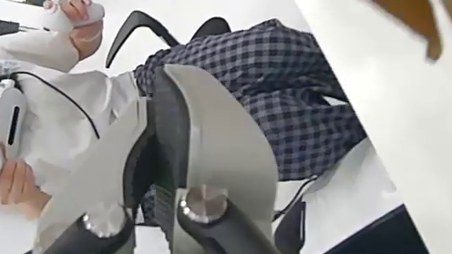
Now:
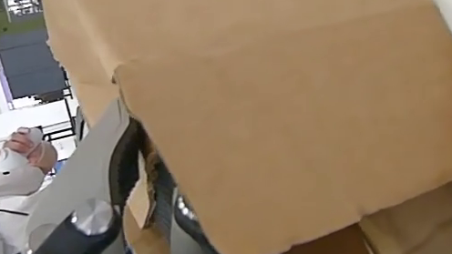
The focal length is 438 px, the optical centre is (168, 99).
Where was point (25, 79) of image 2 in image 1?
out of view
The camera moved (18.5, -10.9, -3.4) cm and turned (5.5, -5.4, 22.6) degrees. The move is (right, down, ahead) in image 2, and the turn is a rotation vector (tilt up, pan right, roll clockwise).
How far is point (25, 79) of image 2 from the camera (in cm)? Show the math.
Match in image 1: out of view, so can't triangulate
Depth ≈ 521.9 cm
